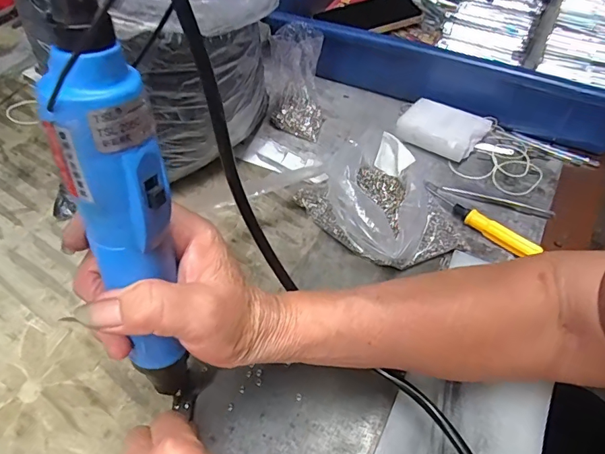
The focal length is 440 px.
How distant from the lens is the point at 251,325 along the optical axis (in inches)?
8.68

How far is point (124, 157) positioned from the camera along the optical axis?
15.0 cm

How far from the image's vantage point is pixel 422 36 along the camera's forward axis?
0.602m

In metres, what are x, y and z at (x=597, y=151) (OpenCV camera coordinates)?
(0.308, -0.078, 0.454)

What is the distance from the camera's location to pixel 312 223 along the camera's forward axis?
40.1cm

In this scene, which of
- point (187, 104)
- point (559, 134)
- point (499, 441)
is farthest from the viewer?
point (559, 134)

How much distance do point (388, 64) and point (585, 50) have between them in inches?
8.54

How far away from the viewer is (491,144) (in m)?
0.465

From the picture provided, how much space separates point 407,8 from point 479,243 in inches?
15.17

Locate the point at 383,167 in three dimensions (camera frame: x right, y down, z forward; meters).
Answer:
(0.082, -0.060, 0.437)

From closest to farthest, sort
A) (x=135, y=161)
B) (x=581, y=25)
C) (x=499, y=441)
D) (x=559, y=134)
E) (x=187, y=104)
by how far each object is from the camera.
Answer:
(x=135, y=161) → (x=499, y=441) → (x=187, y=104) → (x=559, y=134) → (x=581, y=25)

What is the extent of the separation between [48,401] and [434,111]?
1.437 feet

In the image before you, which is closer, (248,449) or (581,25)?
(248,449)

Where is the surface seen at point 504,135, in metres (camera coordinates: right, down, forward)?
(0.219, -0.099, 0.474)

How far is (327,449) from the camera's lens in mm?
288

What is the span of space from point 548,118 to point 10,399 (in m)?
0.536

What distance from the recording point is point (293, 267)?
0.376 meters

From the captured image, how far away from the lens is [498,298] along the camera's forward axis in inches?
10.05

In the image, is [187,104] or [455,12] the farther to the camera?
[455,12]

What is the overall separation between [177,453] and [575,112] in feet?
1.485

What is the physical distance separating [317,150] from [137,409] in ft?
0.971

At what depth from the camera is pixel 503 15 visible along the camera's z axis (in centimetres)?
53.1

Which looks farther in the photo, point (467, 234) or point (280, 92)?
point (280, 92)
